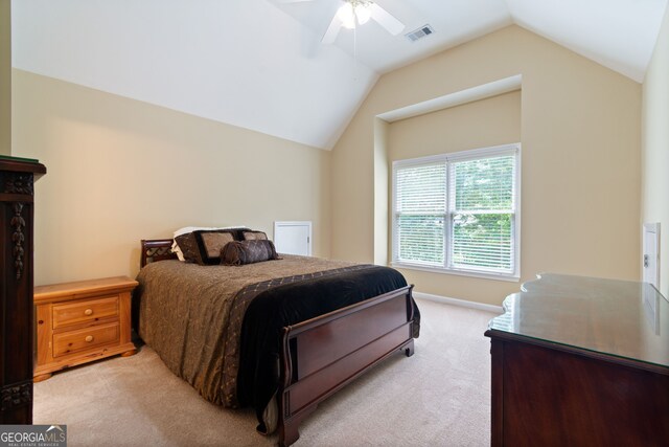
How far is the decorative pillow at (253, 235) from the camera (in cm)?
359.6
